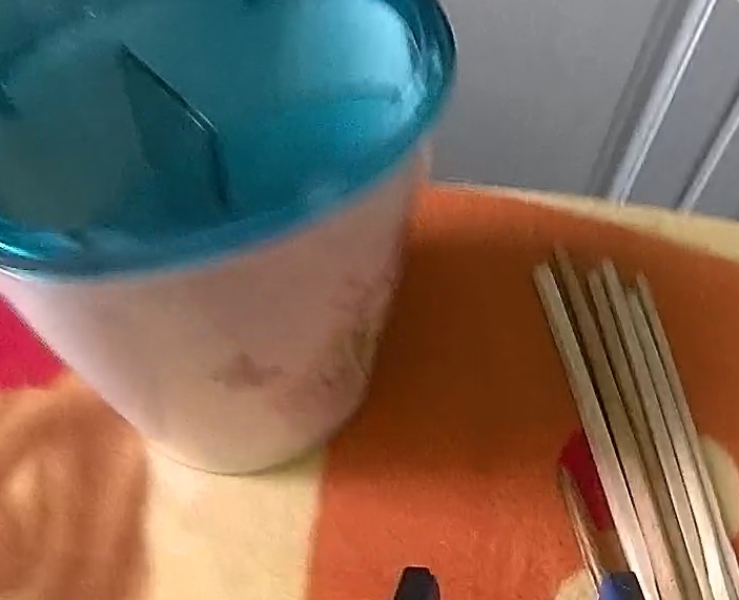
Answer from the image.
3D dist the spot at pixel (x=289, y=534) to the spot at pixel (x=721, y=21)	47.1 centimetres
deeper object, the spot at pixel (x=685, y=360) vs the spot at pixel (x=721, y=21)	the spot at pixel (x=721, y=21)
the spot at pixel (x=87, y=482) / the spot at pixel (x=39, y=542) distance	2.6 centimetres
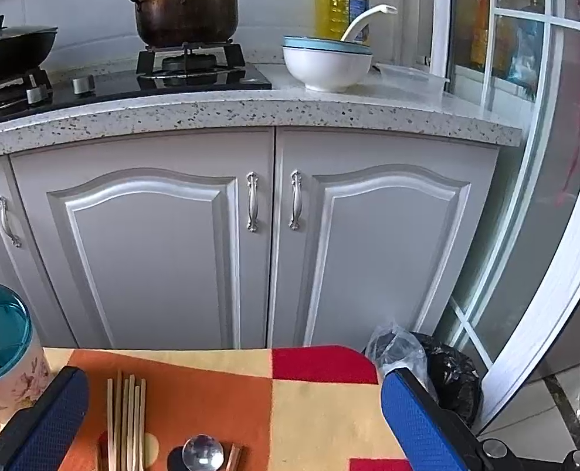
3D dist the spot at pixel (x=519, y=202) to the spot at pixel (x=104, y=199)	78.1 centimetres
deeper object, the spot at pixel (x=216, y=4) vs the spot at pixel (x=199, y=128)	the spot at pixel (x=216, y=4)
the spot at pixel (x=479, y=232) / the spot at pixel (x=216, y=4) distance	73.5 centimetres
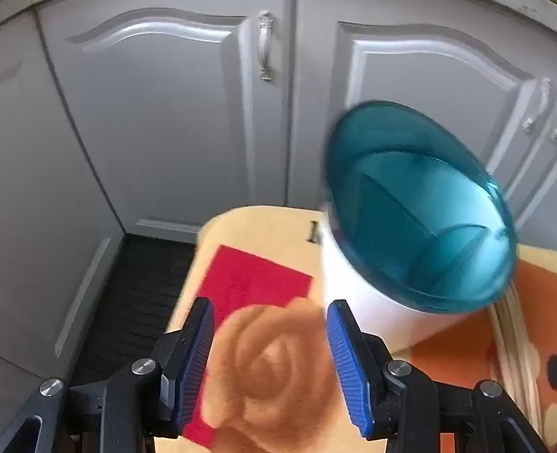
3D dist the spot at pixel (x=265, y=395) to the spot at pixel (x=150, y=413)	15.8 centimetres
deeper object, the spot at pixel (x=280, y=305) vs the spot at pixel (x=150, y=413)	the spot at pixel (x=280, y=305)
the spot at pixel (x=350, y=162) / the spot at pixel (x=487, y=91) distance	38.4 centimetres
